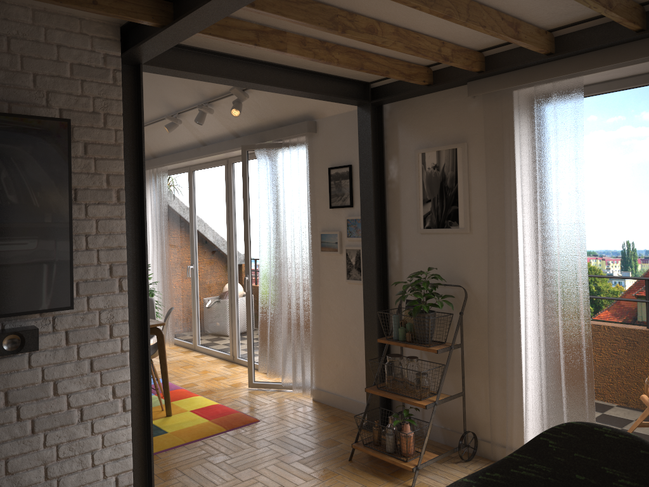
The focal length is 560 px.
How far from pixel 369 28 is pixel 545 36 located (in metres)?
0.99

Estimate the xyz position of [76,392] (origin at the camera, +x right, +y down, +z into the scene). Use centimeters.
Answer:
(-112, 78, 254)

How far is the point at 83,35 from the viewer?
8.52 ft

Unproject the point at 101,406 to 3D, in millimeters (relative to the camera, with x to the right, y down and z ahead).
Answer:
(-1036, 867, 2612)

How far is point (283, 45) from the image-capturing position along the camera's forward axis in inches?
112

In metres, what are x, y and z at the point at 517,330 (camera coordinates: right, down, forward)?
(1.14, 0.65, 3.31)

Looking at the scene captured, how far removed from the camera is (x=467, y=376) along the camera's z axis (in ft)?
11.9

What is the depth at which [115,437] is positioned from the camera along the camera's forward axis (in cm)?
265

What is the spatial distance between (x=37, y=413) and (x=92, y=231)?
82 cm

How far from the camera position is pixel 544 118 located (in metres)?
3.15

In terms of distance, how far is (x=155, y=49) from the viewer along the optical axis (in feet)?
8.70

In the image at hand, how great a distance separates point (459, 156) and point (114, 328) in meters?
2.29

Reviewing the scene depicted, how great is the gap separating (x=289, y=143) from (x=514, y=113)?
218 centimetres

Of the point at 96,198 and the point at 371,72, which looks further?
the point at 371,72

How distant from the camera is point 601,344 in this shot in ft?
10.6

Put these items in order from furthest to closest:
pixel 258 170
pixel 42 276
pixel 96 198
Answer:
pixel 258 170, pixel 96 198, pixel 42 276

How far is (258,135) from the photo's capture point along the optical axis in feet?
17.0

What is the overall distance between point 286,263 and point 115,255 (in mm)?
2373

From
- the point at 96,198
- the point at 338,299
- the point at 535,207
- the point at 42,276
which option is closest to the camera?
the point at 42,276

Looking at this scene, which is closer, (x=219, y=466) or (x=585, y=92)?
(x=585, y=92)

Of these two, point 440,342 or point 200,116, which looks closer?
point 440,342

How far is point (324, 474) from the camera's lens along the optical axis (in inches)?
133

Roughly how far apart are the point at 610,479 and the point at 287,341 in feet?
11.4
